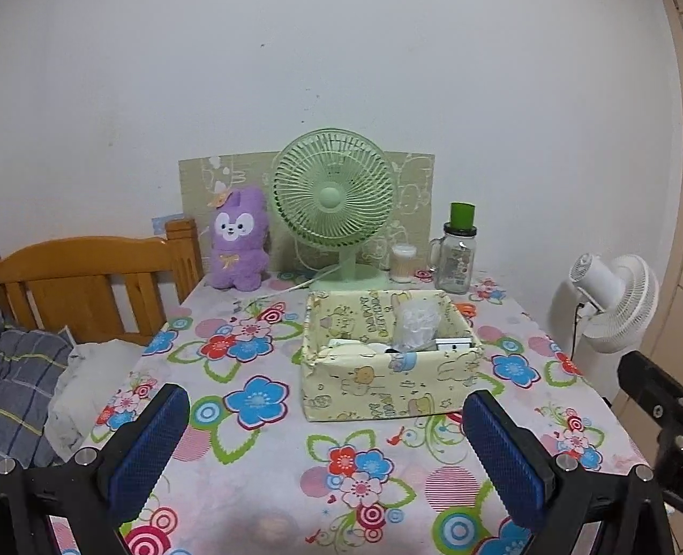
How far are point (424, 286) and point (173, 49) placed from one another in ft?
2.661

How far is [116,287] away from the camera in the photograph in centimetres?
77.2

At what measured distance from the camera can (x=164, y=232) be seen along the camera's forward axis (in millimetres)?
733

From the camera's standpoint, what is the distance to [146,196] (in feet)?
2.293

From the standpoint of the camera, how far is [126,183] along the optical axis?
2.228 ft

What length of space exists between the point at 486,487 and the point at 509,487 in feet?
0.863

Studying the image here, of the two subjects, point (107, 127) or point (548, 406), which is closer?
point (548, 406)

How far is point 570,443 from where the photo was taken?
292mm

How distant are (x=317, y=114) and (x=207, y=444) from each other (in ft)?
2.151

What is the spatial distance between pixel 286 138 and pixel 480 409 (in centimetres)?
69.9

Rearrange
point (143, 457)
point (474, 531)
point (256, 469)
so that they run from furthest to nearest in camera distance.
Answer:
point (256, 469) > point (474, 531) > point (143, 457)

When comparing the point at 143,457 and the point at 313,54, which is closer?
the point at 143,457

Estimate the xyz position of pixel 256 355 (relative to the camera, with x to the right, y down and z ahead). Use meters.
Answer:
(-0.128, 0.117, 0.476)

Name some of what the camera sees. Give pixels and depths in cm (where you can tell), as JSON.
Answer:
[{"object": "fabric-covered storage box", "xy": [374, 384], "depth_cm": 32.8}, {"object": "crinkled clear plastic packet", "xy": [420, 321]}]

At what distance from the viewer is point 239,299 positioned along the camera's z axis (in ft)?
2.125

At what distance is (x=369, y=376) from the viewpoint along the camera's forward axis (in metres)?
0.321

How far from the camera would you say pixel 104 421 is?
31.6 centimetres

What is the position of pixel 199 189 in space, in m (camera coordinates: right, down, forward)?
(-0.333, -0.210, 0.708)
